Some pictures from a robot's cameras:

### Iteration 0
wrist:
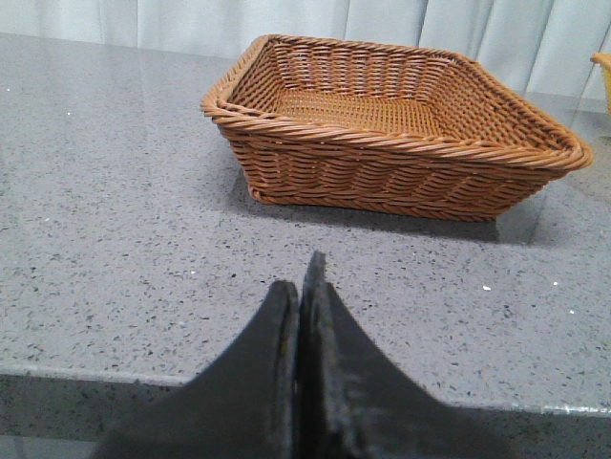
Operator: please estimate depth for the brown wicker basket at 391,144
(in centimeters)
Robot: 26.2

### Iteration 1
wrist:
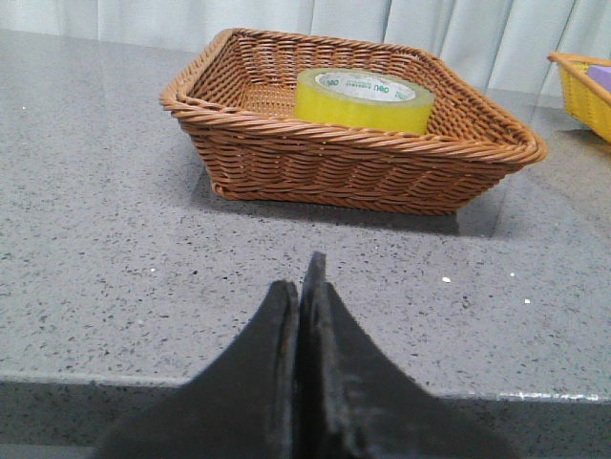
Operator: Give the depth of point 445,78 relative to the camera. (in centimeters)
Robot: 46.0
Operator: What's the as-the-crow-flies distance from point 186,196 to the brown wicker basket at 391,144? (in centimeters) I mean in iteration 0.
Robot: 14.2
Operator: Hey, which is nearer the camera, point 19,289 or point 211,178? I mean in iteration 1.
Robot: point 19,289
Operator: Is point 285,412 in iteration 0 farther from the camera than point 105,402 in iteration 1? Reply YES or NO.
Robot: NO.
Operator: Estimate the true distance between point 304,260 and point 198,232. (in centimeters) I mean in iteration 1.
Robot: 6.5
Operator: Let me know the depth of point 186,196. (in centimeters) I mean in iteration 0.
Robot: 31.6
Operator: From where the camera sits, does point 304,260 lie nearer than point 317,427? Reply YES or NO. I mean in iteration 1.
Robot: NO.
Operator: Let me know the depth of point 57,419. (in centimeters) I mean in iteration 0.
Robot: 18.5
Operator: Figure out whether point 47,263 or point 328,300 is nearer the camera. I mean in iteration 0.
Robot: point 328,300
